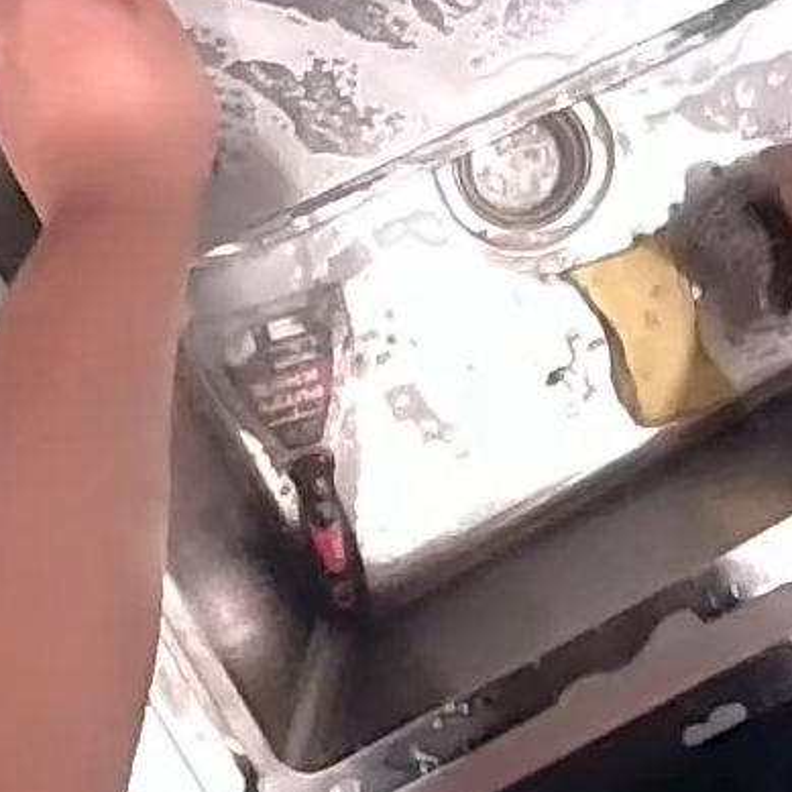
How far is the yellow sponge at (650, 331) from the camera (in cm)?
73.6
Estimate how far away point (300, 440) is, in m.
0.734
